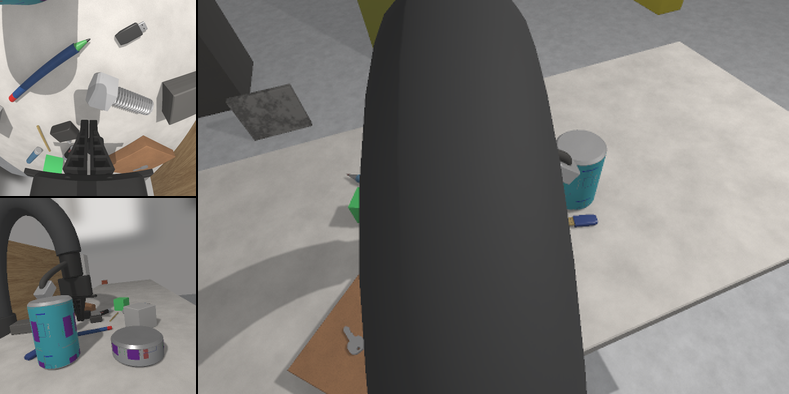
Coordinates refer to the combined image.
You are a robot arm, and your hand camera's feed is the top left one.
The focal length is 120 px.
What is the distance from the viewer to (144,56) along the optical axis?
0.355 ft

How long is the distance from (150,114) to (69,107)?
0.373 feet

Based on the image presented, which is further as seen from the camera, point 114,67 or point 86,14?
point 114,67

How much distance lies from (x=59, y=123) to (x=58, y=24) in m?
0.130

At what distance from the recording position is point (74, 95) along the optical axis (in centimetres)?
13.5

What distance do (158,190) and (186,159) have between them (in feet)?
2.057

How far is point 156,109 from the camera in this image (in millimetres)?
156

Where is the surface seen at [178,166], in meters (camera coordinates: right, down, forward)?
(0.534, 0.443, 0.570)

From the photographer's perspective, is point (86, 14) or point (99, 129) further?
point (99, 129)

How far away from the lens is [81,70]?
115 mm

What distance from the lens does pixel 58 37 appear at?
9.3 cm

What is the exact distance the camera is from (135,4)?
0.077m

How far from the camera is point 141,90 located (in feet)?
0.442

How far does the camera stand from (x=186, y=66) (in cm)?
11.5

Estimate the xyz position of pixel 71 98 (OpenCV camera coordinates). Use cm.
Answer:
(-3.0, 0.0, 13.7)

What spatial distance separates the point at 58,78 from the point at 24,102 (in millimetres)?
64

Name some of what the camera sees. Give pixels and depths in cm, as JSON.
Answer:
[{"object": "plug", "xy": [130, 32], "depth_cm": 9.0}, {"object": "battery", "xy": [67, 153], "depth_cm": 20.3}, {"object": "block", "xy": [191, 93], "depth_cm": 10.4}, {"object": "charger", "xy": [64, 132], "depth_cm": 15.0}, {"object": "pen", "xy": [48, 68], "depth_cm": 10.2}, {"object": "bolt", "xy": [108, 93], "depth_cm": 9.6}]

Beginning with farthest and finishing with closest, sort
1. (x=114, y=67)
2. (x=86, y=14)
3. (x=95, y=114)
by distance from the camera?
1. (x=95, y=114)
2. (x=114, y=67)
3. (x=86, y=14)
